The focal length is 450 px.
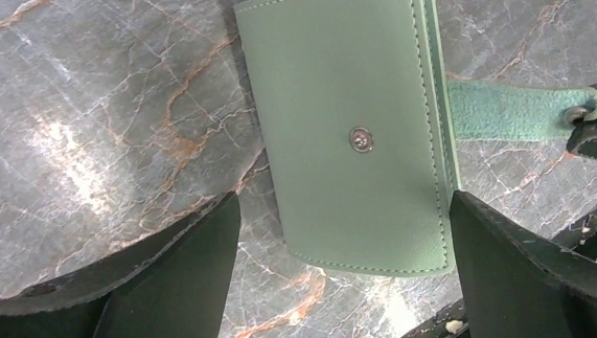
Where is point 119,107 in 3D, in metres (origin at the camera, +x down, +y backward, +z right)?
(-0.023, -0.176, -0.066)

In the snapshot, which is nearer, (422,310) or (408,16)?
(408,16)

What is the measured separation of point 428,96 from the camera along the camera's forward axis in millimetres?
133

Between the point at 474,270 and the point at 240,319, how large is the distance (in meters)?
0.120

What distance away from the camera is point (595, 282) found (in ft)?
0.240

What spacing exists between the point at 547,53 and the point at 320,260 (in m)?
0.160

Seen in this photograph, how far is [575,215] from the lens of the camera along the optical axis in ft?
0.819

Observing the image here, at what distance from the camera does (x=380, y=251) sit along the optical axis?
0.166 meters

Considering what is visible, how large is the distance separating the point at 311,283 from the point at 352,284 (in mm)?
21

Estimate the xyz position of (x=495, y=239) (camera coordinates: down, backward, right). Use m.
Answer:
(0.016, -0.101, 0.045)

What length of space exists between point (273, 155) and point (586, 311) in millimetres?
137

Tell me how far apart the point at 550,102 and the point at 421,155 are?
0.134 ft

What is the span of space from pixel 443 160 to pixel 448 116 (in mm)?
14

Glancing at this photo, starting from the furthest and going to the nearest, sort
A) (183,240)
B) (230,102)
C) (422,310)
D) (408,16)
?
(422,310)
(230,102)
(408,16)
(183,240)

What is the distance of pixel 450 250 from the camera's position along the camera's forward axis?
14.9 centimetres

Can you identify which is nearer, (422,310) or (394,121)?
(394,121)

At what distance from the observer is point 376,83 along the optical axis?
142 millimetres

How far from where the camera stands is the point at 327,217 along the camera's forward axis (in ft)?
0.579

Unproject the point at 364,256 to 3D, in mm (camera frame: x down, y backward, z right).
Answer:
(33, -171, 25)

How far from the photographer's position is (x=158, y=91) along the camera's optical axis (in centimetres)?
17.8

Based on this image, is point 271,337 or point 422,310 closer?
point 271,337

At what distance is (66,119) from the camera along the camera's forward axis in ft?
0.566

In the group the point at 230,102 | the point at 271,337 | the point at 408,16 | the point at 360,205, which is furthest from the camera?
the point at 271,337
